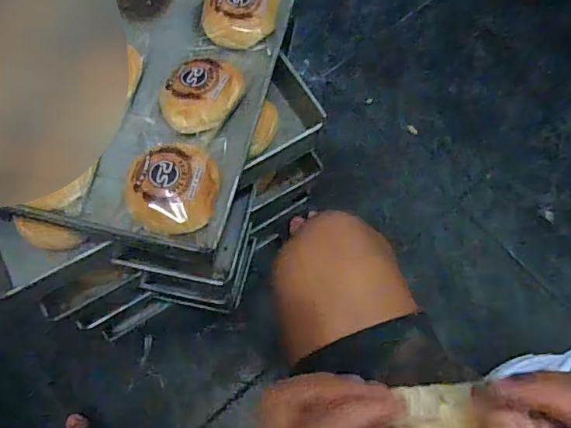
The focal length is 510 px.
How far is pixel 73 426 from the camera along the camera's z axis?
84.0 cm

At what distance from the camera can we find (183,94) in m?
0.542

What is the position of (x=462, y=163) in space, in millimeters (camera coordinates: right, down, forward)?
(363, -103, 1050)

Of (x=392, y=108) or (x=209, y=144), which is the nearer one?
(x=209, y=144)

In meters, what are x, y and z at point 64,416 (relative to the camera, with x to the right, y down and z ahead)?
(-0.366, 0.335, 0.847)

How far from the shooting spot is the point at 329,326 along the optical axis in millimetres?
410

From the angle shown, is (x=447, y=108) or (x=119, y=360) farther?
(x=447, y=108)

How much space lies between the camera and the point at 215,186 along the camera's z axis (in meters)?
0.533

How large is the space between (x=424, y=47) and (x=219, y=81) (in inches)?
29.44

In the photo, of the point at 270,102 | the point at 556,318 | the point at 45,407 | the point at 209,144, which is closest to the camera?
the point at 209,144

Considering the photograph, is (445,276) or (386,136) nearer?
(445,276)

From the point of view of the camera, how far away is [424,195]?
3.516ft

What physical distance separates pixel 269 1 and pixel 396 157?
0.574m

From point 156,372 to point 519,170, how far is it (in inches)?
31.06

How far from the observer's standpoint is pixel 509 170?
1.029 meters

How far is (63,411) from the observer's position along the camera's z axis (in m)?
0.850

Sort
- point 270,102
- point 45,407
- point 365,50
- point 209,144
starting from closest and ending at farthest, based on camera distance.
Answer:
point 209,144, point 270,102, point 45,407, point 365,50

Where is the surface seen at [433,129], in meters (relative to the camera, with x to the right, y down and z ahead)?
(0.310, -0.177, 1.069)

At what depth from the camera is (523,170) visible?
3.339 feet

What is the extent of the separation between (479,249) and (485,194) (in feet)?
0.370

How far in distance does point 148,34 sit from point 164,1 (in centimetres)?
5.6

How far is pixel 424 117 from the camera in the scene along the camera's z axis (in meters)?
1.081

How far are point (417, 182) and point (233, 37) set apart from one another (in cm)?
60.9
